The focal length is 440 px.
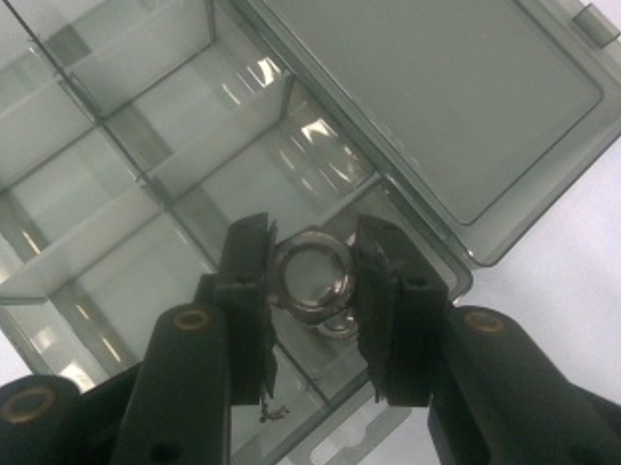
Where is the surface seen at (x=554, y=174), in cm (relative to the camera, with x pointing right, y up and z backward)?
(10.8, 2.6, -20.4)

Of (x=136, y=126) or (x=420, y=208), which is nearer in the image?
(x=420, y=208)

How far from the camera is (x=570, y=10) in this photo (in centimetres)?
21.7

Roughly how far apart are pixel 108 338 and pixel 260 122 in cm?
10.7

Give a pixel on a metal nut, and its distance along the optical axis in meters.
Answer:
[310,276], 0.097 meters

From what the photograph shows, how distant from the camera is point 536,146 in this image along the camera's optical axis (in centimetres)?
20.4

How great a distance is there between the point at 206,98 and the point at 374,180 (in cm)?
8.8

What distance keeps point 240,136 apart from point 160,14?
0.172 feet

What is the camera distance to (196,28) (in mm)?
174

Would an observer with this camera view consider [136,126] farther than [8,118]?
Yes

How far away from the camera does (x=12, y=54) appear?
17.5 centimetres

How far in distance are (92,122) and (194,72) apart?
50 mm

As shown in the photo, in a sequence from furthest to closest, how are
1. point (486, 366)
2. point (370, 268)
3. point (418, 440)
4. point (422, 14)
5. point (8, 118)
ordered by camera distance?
point (422, 14) > point (418, 440) > point (8, 118) > point (370, 268) > point (486, 366)

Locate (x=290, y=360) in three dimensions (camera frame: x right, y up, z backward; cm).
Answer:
(-0.8, -5.1, -17.3)

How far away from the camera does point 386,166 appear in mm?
153

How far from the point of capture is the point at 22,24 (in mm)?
164

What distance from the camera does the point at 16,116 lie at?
0.140m

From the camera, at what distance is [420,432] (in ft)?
0.595
